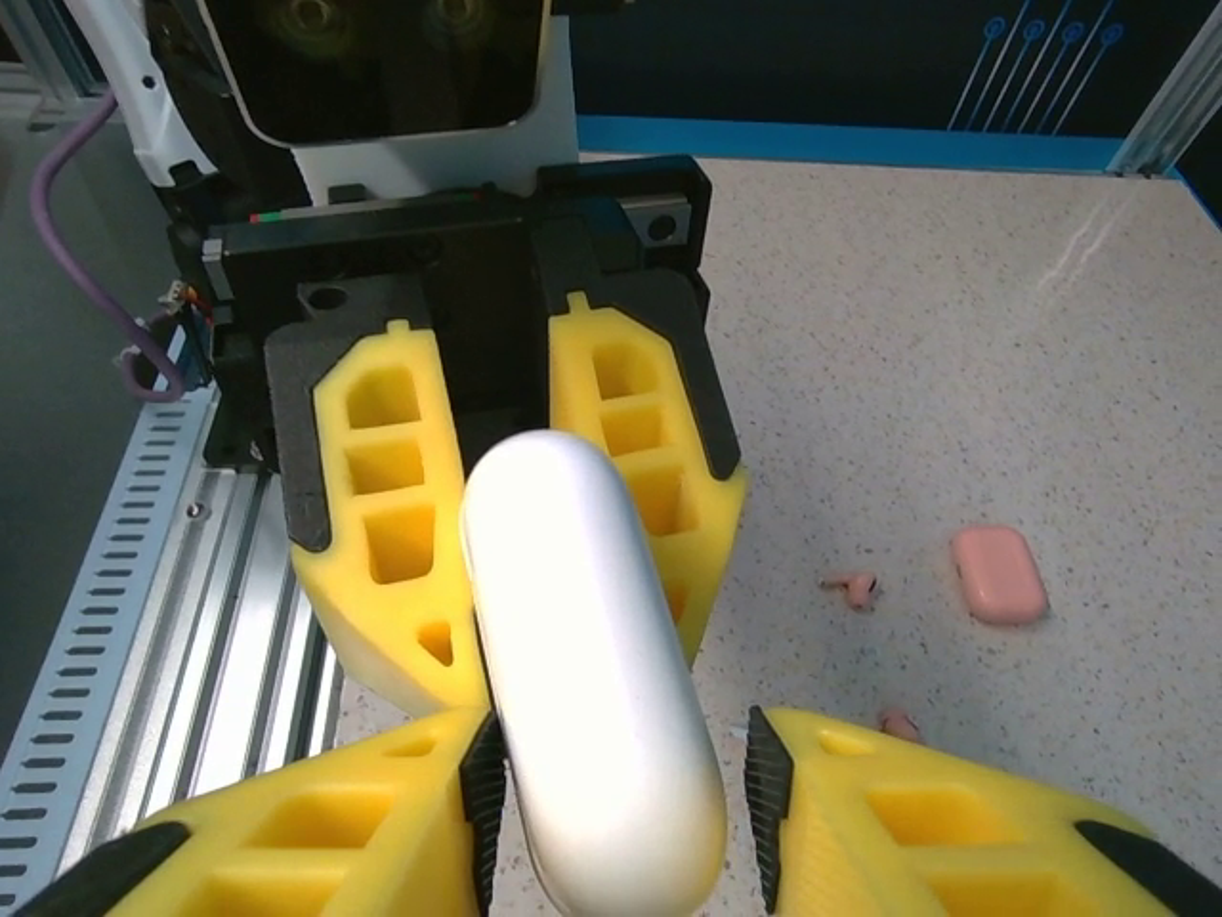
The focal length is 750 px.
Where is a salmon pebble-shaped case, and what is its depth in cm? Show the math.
Location: (999, 574)
Opposite edges: (981, 523), (1014, 625)
Span in the image = sqrt((1014 - 981)^2 + (625 - 523)^2) = 107 px
Physical span ≈ 6.1 cm
Distance from the camera = focal length * physical span / span in the image = 750 * 6.1 / 107 = 42.8 cm
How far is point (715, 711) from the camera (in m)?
0.387
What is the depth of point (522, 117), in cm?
11.4
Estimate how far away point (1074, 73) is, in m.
0.698
